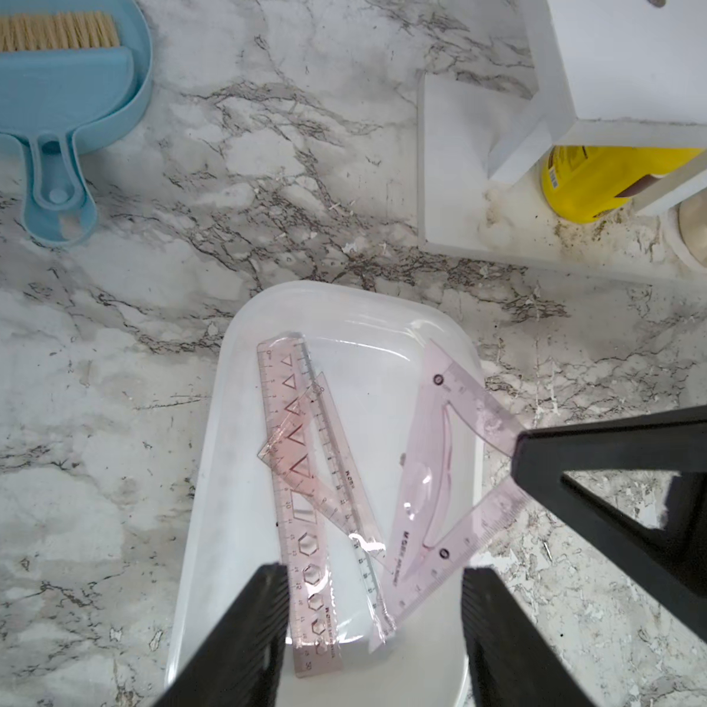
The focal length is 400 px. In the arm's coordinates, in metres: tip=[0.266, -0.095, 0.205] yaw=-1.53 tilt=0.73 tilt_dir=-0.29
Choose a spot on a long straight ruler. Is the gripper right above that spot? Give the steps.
Long straight ruler: at (301, 485)
Where the gripper would land: (296, 498)
Gap right in the picture ≈ 0.003 m
Gap up in the picture ≈ 0.008 m
Picture right, in the arm's axes = (cos(yaw), sin(yaw)) = (cos(-1.53), sin(-1.53)) = (0.041, -0.999)
Picture up, in the arm's axes = (-sin(yaw), cos(yaw)) = (0.999, 0.041)
Move = gap right × picture right + gap up × picture up = 0.003 × (0.041, -0.999) + 0.008 × (0.999, 0.041) = (0.008, -0.003) m
Target = tip + move = (0.266, -0.095) + (0.008, -0.003) = (0.274, -0.098) m
Distance to move = √(0.008² + (-0.003)²) = 0.009 m
Lined up (within 0.02 m)? 0.009 < 0.02, so yes
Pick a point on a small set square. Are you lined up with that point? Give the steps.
Small set square: at (323, 453)
Where the gripper would land: (296, 498)
Gap right in the picture ≈ 0.018 m
Gap up in the picture ≈ 0.027 m
Picture right, in the arm's axes = (cos(yaw), sin(yaw)) = (cos(-1.53), sin(-1.53)) = (0.041, -0.999)
Picture up, in the arm's axes = (-sin(yaw), cos(yaw)) = (0.999, 0.041)
Move = gap right × picture right + gap up × picture up = 0.018 × (0.041, -0.999) + 0.027 × (0.999, 0.041) = (0.028, -0.017) m
Target = tip + move = (0.266, -0.095) + (0.028, -0.017) = (0.294, -0.112) m
Distance to move = √(0.028² + (-0.017)²) = 0.033 m
Lined up (within 0.02 m)? 0.033 ≥ 0.02, so no
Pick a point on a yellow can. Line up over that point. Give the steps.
Yellow can: at (598, 183)
Where the gripper would land: (296, 498)
Gap right in the picture ≈ 0.219 m
Gap up in the picture ≈ 0.222 m
Picture right, in the arm's axes = (cos(yaw), sin(yaw)) = (cos(-1.53), sin(-1.53)) = (0.041, -0.999)
Picture up, in the arm's axes = (-sin(yaw), cos(yaw)) = (0.999, 0.041)
Move = gap right × picture right + gap up × picture up = 0.219 × (0.041, -0.999) + 0.222 × (0.999, 0.041) = (0.231, -0.210) m
Target = tip + move = (0.266, -0.095) + (0.231, -0.210) = (0.497, -0.305) m
Distance to move = √(0.231² + (-0.210)²) = 0.312 m
Lined up before the move (within 0.02 m)? 0.312 ≥ 0.02, so no
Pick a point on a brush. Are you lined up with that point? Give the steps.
Brush: at (17, 79)
Where the gripper would land: (296, 498)
Gap right in the picture ≈ -0.192 m
Gap up in the picture ≈ 0.252 m
Picture right, in the arm's axes = (cos(yaw), sin(yaw)) = (cos(-1.53), sin(-1.53)) = (0.041, -0.999)
Picture up, in the arm's axes = (-sin(yaw), cos(yaw)) = (0.999, 0.041)
Move = gap right × picture right + gap up × picture up = -0.192 × (0.041, -0.999) + 0.252 × (0.999, 0.041) = (0.244, 0.202) m
Target = tip + move = (0.266, -0.095) + (0.244, 0.202) = (0.510, 0.107) m
Distance to move = √(0.244² + 0.202²) = 0.317 m
Lined up (within 0.02 m)? 0.317 ≥ 0.02, so no
